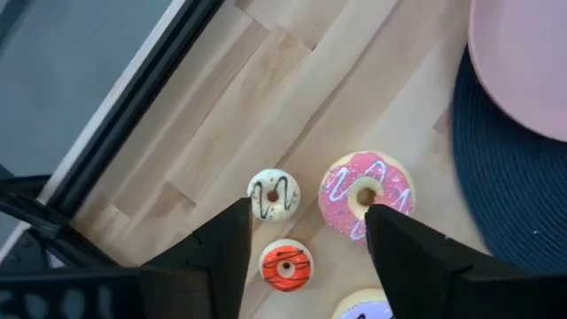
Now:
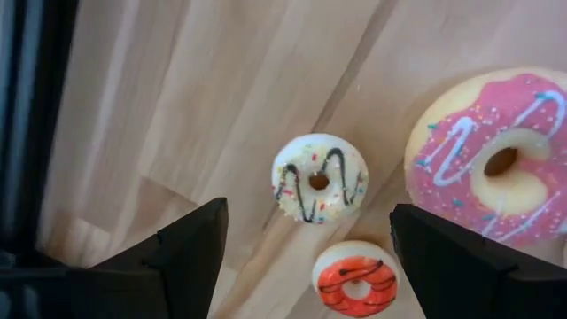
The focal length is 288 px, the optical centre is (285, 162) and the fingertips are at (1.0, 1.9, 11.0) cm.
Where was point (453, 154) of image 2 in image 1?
[338, 184]
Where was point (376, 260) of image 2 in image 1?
[299, 249]
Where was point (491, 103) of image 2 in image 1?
[355, 162]
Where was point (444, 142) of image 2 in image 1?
[334, 178]
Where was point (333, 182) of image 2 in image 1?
[280, 196]
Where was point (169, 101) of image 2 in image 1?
[198, 140]
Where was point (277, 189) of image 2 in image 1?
[249, 195]
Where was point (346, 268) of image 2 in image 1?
[281, 251]
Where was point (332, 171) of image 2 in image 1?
[280, 189]
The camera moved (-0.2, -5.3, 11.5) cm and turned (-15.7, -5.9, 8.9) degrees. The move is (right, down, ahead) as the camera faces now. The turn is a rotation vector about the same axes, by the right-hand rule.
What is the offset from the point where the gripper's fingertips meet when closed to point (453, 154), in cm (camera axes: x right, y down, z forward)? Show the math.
In image 1: (338, 184)
Lens distortion: small
Corrected for the turn = (338, 184) rotated by (15.7, 5.9, -8.9) degrees = (368, 93)
Parallax in x = 368 - 453 = -85 px
Pixels from centre = 368 - 285 = 83 px
Depth = (focal length * move right - pixels from centre * move ahead) / parallax = (288 * (-0.2) - 83 * 11.5) / (-85) = (-57.6 - 954.5) / (-85) = -1012.1 / (-85) = 11.9 cm
Right of the camera = (x - centre x) * depth / focal length = (453 - 285) * 11.9 / 288 = 6.9 cm
Down from the camera = (y - centre y) * depth / focal length = (154 - 162) * 11.9 / 288 = -0.3 cm
Offset = (right, down, depth) - fingertips = (6.9, -0.3, 11.9) - (1.0, 1.9, 11.0) = (5.9, -2.2, 0.9) cm
Between the fingers? no
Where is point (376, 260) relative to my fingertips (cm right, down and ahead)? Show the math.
In image 1: (299, 249)
Lens distortion: small
Corrected for the turn = (299, 249) rotated by (15.7, 5.9, -8.9) degrees = (335, 163)
Parallax in y = 163 - 260 = -97 px
Pixels from centre = 163 - 162 = 1 px
Depth = (focal length * move down - pixels from centre * move ahead) / parallax = (288 * (-5.3) - 1 * 11.5) / (-97) = (-1526.4 - 11.5) / (-97) = -1537.9 / (-97) = 15.9 cm
Right of the camera = (x - centre x) * depth / focal length = (376 - 285) * 15.9 / 288 = 5.0 cm
Down from the camera = (y - centre y) * depth / focal length = (260 - 162) * 15.9 / 288 = 5.4 cm
Offset = (right, down, depth) - fingertips = (5.0, 5.4, 15.9) - (1.0, 1.9, 11.0) = (4.0, 3.5, 4.9) cm
Between the fingers? no
